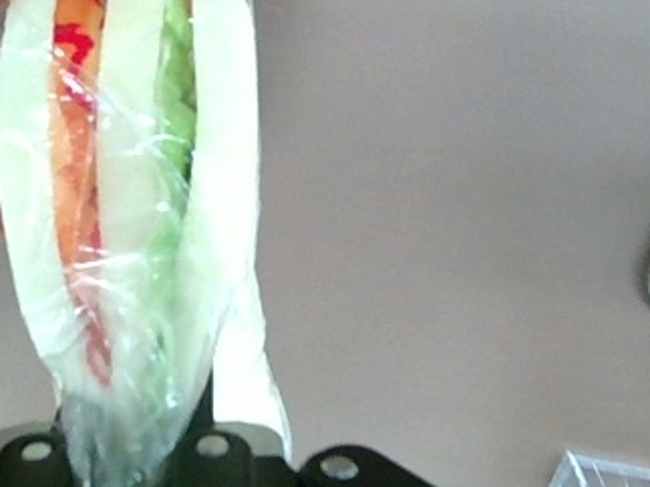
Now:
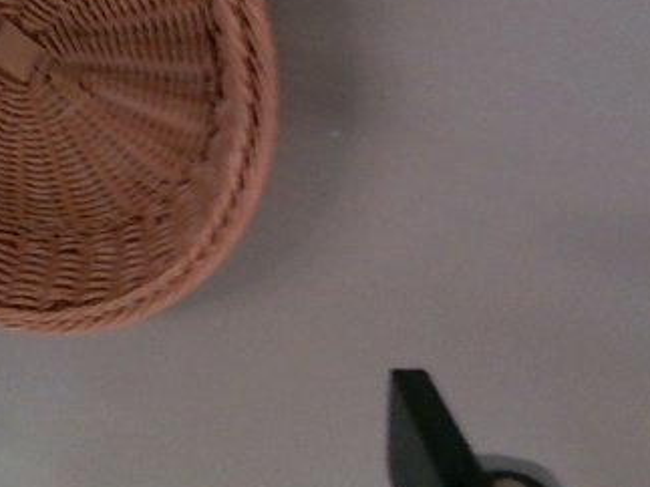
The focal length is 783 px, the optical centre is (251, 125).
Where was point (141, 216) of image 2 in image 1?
hidden
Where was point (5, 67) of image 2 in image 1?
out of view
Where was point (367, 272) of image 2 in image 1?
[314, 141]
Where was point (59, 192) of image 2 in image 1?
out of view
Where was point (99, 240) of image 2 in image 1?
hidden
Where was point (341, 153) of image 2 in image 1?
[282, 26]
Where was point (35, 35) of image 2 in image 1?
out of view
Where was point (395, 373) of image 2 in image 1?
on the gripper
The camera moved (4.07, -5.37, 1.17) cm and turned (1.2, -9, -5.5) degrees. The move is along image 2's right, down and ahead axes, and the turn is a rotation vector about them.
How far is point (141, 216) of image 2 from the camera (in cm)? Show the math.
In image 1: hidden, so can't triangulate
Estimated depth ~ 43.2 cm
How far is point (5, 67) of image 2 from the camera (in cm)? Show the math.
In image 1: out of view, so can't triangulate
Estimated depth ~ 41.5 cm
